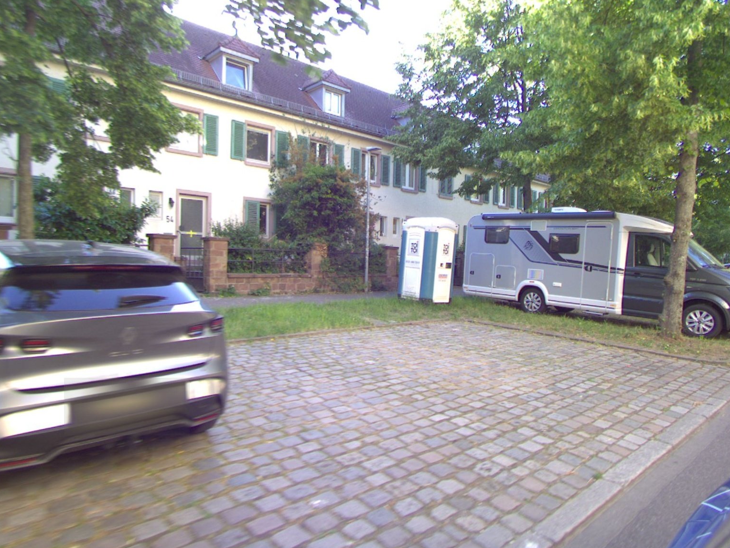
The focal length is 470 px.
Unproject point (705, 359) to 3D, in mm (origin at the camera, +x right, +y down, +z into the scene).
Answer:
(5324, 1286, 7809)

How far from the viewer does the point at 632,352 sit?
804 cm

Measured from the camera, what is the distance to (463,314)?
1134cm

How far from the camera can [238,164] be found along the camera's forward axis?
17.1 meters

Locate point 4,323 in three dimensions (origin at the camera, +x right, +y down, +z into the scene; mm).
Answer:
(-1916, 256, 2414)

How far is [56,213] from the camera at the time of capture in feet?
33.2

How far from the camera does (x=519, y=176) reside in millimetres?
15003

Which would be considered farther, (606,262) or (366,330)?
(606,262)

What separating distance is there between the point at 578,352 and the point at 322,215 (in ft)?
30.9

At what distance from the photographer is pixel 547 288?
1252cm

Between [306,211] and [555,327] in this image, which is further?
[306,211]

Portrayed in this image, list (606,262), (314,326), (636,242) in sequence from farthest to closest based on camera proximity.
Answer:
(636,242) → (606,262) → (314,326)

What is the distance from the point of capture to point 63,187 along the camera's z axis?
27.4 ft

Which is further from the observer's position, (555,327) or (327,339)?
(555,327)

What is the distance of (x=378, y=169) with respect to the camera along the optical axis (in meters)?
18.6

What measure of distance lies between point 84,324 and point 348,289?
12632 mm

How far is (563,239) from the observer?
42.0 ft

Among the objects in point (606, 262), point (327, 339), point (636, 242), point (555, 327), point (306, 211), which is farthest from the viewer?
point (306, 211)

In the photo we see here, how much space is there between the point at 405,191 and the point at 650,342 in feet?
51.8

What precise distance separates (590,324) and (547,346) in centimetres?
261

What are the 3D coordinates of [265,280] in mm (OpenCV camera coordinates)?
(-2865, 177, 13438)

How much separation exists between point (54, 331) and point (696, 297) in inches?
466

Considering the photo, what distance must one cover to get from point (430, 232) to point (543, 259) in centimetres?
304
